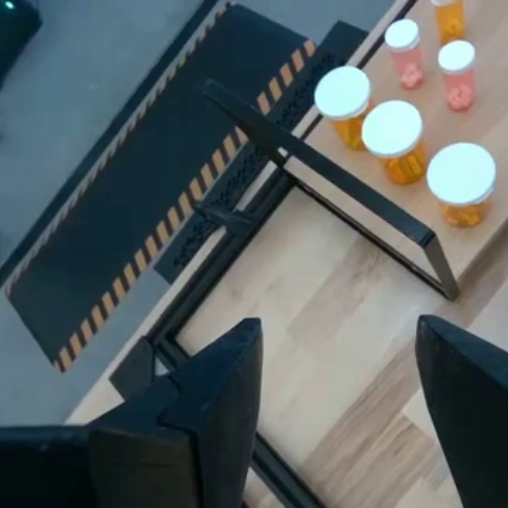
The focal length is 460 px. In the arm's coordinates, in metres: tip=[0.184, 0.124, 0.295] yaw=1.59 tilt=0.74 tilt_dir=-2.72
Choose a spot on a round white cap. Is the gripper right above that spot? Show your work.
Round white cap: pixel (463, 164)
Spot straight below the gripper: (435, 390)
Gap right in the picture ~ 0.041 m
Gap up in the picture ~ 0.144 m
Picture right, in the arm's axes = (cos(yaw), sin(yaw)) = (cos(1.59), sin(1.59)) = (-0.019, 1.000)
Picture up, in the arm's axes = (-sin(yaw), cos(yaw)) = (-1.000, -0.019)
Move = gap right * picture right + gap up * picture up = 0.041 * (-0.019, 1.000) + 0.144 * (-1.000, -0.019) = (-0.145, 0.038) m
Target = tip + move = (0.184, 0.124) + (-0.145, 0.038) = (0.039, 0.162) m
Distance to move = sqrt((-0.145)**2 + 0.038**2) = 0.150 m
Lined up (within 0.02 m)? 0.150 >= 0.02, so no
